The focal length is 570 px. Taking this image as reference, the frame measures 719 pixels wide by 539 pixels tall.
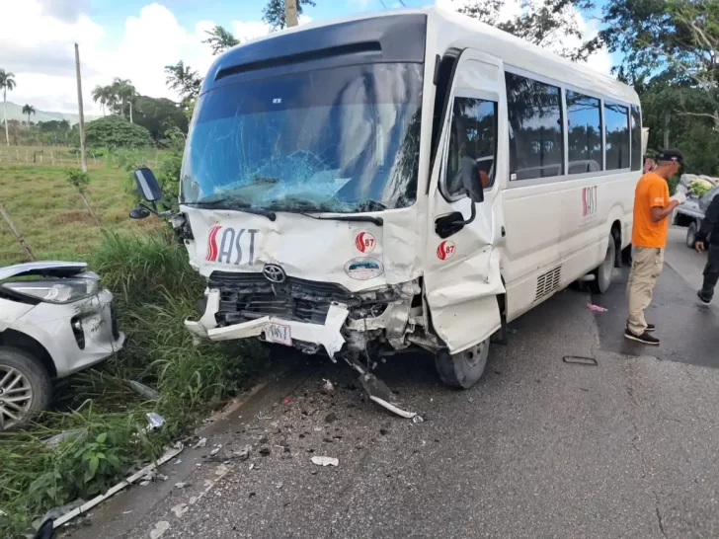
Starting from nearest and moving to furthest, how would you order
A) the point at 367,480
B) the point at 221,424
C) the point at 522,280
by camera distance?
the point at 367,480 → the point at 221,424 → the point at 522,280

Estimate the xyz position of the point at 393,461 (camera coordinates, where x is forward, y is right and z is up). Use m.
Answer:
(3.57, 0.21, -1.20)

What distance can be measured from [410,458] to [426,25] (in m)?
2.78

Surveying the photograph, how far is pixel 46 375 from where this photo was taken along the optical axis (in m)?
4.21

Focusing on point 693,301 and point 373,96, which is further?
point 693,301

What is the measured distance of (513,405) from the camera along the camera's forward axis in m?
4.34

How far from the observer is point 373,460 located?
3584 mm

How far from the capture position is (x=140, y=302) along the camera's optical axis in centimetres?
587

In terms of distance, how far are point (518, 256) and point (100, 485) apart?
3514 millimetres

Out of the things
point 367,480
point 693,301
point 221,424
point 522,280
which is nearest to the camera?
point 367,480

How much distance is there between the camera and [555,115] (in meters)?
5.57

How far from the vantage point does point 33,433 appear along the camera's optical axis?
387 centimetres

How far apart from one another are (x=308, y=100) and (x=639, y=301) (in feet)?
12.7

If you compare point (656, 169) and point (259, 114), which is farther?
point (656, 169)

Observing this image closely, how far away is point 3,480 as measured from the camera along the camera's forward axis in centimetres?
339

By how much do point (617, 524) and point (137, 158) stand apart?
6.91 m

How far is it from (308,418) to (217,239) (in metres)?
1.47

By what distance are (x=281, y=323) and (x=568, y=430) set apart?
2.11 meters

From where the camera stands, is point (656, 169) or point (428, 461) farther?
point (656, 169)

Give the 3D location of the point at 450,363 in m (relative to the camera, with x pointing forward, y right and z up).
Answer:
(4.33, 0.69, -0.72)

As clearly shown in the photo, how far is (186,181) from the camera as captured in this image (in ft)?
14.8

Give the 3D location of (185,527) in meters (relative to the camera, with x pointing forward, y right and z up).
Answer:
(2.99, -0.91, -1.35)

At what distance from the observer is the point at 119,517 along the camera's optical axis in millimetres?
3092
